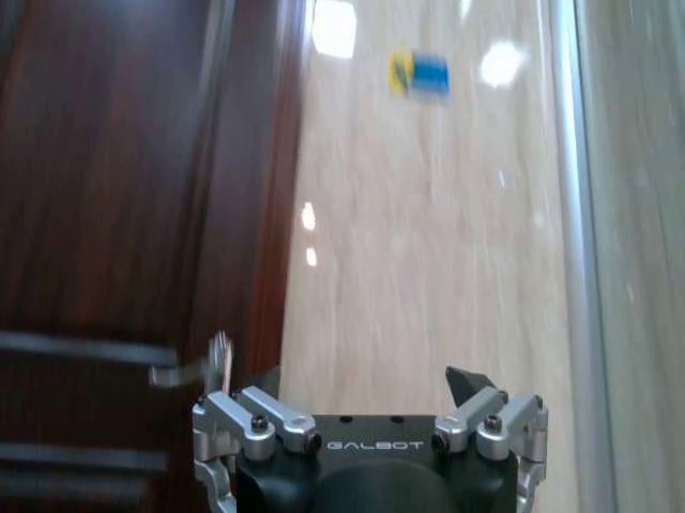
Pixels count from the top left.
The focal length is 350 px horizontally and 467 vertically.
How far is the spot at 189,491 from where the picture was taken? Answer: The depth is 531 mm.
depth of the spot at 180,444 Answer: Around 524 mm.
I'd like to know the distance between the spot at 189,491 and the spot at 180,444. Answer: It comes to 58 mm.
